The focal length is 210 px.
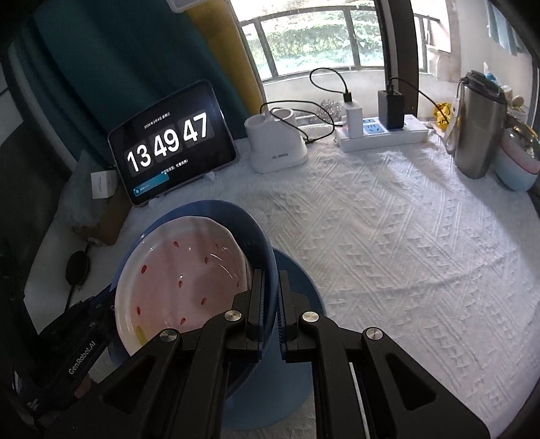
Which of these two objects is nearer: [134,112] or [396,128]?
[396,128]

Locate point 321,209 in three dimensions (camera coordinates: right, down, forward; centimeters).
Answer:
(7.3, -1.5, 27.0)

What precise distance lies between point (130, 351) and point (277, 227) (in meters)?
0.22

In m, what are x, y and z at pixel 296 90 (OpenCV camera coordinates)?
(0.253, -1.122, 1.533)

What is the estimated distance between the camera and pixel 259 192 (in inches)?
12.62

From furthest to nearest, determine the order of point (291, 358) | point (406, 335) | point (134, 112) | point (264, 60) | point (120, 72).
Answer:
point (264, 60)
point (134, 112)
point (120, 72)
point (406, 335)
point (291, 358)

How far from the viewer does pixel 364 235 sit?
0.23 m

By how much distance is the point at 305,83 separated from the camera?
58.50 inches

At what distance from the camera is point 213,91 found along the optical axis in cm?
32.2

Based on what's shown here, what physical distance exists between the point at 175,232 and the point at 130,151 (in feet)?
0.99

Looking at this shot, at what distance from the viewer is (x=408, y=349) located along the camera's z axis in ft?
0.45

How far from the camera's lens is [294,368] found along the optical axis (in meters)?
0.14

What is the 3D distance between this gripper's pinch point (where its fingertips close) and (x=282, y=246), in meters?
0.12

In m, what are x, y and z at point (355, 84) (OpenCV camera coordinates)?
(0.749, -1.155, 1.367)

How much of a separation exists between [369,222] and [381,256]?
0.05 meters

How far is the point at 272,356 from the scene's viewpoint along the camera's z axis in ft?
0.50

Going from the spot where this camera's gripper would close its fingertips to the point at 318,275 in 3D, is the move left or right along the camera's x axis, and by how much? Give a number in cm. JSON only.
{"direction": "right", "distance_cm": 5.5}

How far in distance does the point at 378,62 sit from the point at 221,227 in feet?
6.99

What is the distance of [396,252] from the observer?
202 millimetres

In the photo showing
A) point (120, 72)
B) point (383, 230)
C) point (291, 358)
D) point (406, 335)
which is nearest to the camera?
point (291, 358)

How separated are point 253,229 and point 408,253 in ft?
0.60

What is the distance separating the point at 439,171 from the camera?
24.4 cm

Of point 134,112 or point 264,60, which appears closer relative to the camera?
point 134,112

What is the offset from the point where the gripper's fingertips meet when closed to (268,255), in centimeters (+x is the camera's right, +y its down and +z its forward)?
(0.0, -1.7, -1.2)

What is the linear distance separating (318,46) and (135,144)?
1.79m

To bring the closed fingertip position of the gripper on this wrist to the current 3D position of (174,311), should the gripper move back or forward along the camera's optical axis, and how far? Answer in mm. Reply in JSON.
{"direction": "forward", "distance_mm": 37}

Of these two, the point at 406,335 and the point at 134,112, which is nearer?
the point at 406,335
